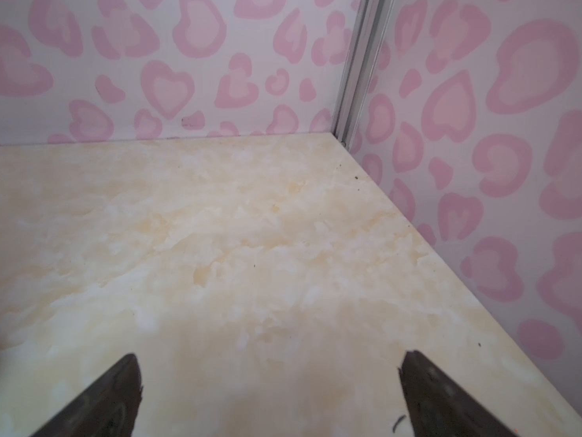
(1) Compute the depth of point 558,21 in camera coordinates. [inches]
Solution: 9.3
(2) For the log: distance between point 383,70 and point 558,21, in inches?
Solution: 8.1
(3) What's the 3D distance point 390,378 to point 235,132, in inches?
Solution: 15.4
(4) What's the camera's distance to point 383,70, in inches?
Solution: 16.4
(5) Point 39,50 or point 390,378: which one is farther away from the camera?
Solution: point 39,50
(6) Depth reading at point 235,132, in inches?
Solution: 17.7
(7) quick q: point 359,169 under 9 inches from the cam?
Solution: No.
